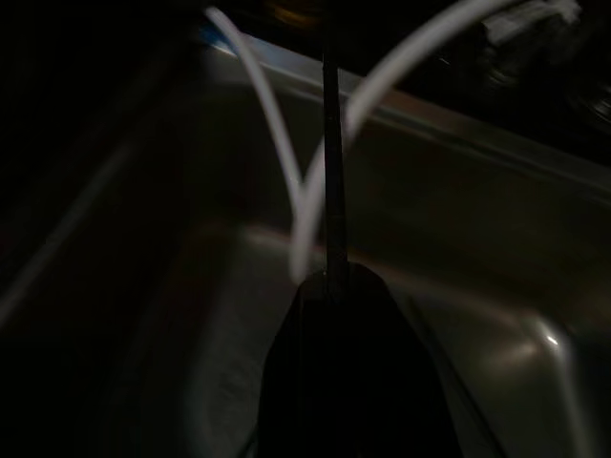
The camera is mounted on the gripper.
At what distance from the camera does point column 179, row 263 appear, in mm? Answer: About 393 mm
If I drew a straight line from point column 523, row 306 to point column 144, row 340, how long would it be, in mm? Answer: About 418 mm
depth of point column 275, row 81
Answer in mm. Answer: About 301 mm
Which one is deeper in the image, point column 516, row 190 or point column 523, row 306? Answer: Point column 523, row 306
